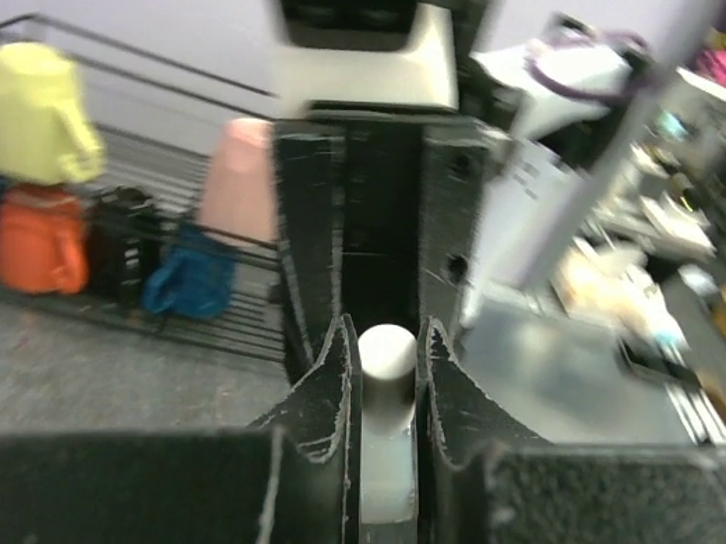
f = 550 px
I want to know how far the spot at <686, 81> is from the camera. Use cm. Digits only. 85.7
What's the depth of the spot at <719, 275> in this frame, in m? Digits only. 3.502
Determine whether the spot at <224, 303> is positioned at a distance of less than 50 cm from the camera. No
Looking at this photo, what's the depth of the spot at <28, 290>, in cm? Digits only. 59.8
